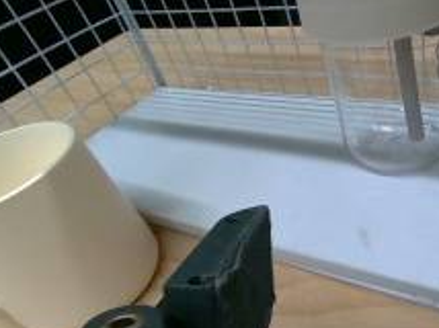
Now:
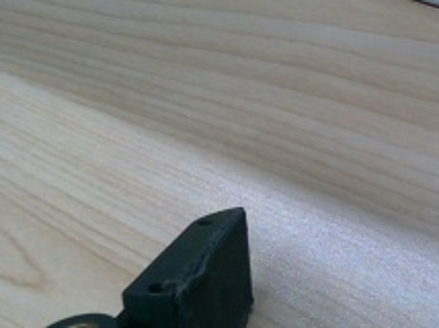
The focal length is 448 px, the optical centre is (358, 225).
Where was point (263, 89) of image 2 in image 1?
out of view
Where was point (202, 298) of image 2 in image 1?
on the gripper
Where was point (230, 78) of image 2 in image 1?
out of view
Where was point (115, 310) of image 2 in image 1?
on the gripper
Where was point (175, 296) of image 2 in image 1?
on the gripper
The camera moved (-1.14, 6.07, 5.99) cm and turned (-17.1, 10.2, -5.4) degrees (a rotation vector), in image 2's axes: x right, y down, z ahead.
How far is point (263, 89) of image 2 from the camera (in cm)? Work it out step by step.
Match in image 1: out of view, so can't triangulate
Depth by eye ~ 13.7 cm
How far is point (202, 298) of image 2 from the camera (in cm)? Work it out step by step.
Match in image 1: it moves with the camera, so can't triangulate
Depth by eye ~ 6.9 cm
